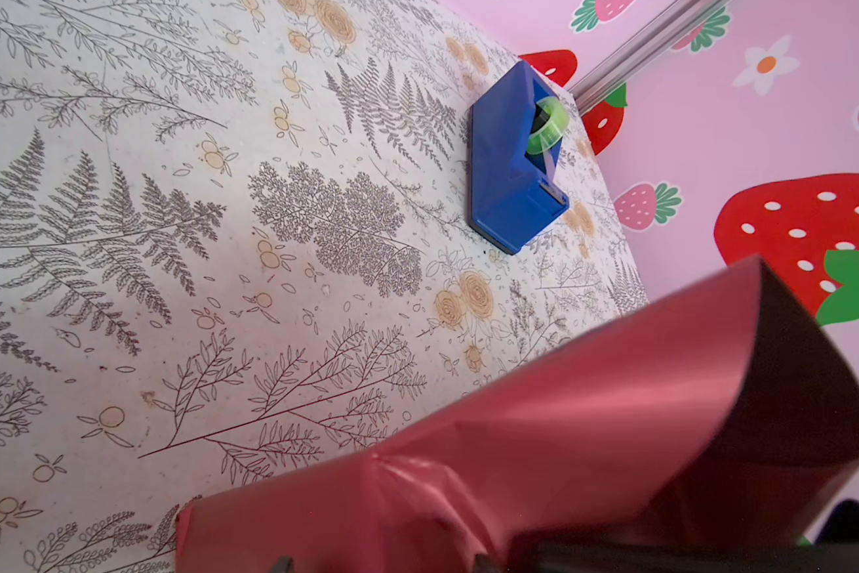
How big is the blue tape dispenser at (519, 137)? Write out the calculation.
Real span ≈ 16.7 cm
Opposite edges: (518, 252), (520, 62)
Span in pixels = √((520 - 518)² + (252 - 62)²) = 190 px
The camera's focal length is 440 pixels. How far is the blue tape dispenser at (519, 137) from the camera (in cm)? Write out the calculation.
Depth = focal length × real span / span in pixels = 440 × 16.7 / 190 = 38.7 cm
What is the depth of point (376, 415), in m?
0.259
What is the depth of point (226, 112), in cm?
26.3
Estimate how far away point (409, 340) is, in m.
0.295
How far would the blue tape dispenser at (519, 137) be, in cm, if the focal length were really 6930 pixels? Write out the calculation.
Depth = focal length × real span / span in pixels = 6930 × 16.7 / 190 = 609.1 cm
